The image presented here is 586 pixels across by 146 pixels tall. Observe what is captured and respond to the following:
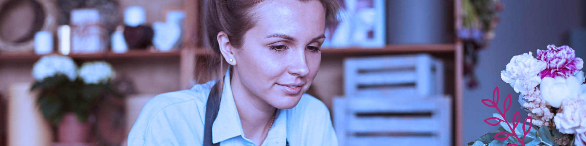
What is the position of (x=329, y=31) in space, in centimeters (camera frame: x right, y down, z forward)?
(17, -19, 215)

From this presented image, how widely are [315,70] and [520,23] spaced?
205cm

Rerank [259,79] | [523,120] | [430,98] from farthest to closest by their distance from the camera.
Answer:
1. [430,98]
2. [259,79]
3. [523,120]

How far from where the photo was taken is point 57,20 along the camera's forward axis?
261 centimetres

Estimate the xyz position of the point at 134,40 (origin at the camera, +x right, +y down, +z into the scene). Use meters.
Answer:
(-0.80, -0.16, 2.30)

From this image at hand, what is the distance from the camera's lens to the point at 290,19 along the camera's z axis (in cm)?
98

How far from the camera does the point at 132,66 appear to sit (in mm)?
2705

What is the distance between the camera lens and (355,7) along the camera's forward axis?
7.01ft

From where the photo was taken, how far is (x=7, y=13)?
2.69 m

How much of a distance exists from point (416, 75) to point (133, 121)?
1.38 m

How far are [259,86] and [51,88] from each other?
1601 mm

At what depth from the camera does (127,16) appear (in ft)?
7.79

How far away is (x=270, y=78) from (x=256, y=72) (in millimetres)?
37

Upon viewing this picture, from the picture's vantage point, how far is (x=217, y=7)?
114 centimetres

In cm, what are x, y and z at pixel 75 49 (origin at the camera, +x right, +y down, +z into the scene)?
(-115, -12, 240)

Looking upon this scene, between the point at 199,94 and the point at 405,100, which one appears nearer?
the point at 199,94

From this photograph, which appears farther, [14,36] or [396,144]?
[14,36]

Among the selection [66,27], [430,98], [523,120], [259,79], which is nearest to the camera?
[523,120]

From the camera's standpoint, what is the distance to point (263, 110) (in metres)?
1.18

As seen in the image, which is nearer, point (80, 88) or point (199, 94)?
point (199, 94)

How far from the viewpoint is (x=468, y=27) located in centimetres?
200

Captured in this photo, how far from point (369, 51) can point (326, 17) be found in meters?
1.02

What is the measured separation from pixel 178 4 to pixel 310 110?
1.57 metres
